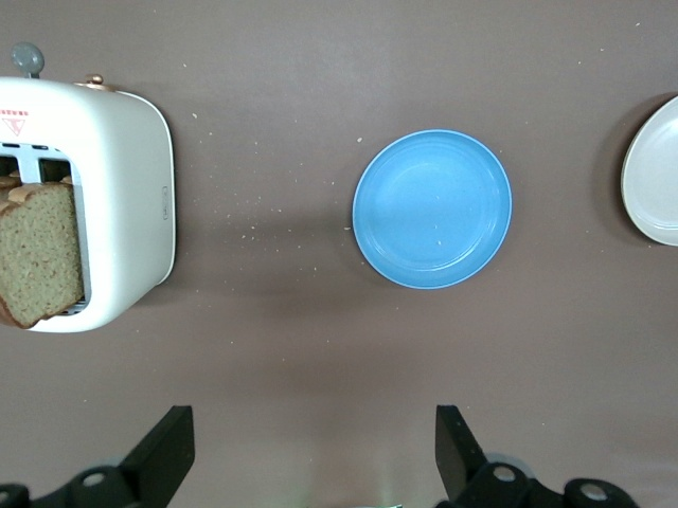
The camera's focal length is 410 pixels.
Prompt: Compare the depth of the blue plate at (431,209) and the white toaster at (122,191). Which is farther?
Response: blue plate

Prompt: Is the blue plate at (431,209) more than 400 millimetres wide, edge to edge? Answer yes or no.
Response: No

